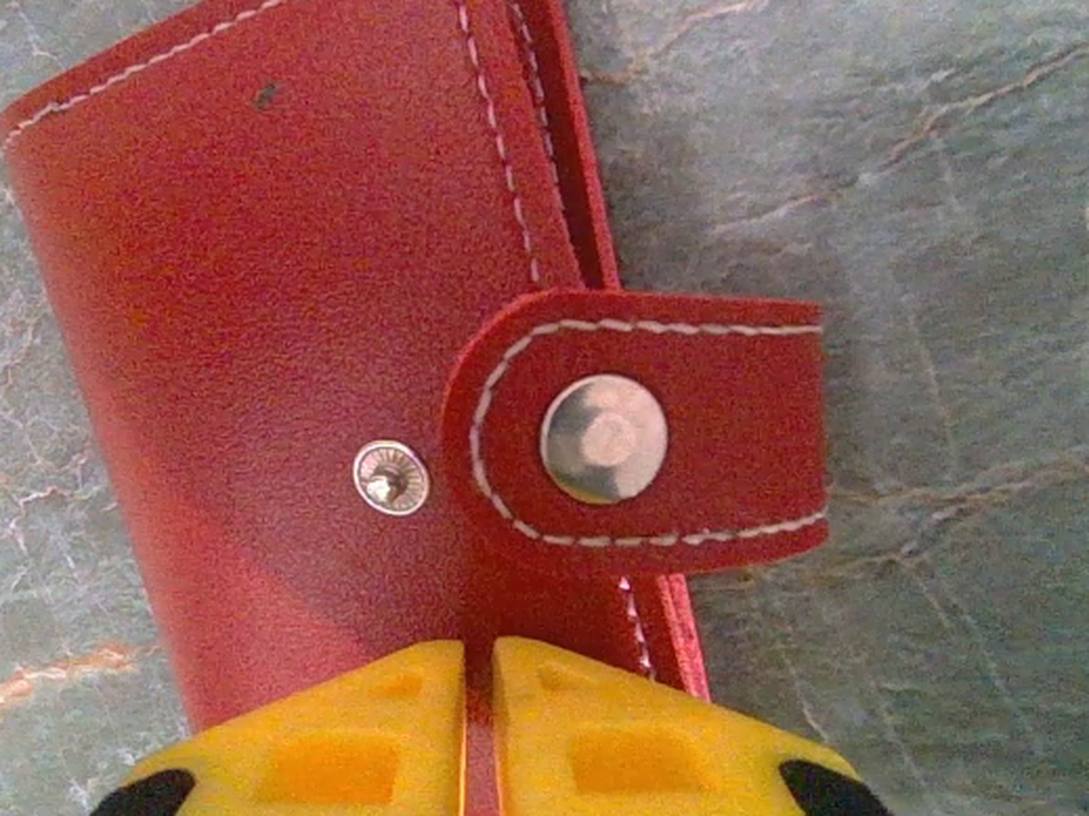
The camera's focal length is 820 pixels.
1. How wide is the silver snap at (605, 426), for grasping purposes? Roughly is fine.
1 centimetre
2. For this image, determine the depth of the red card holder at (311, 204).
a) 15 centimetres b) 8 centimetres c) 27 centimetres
b) 8 centimetres
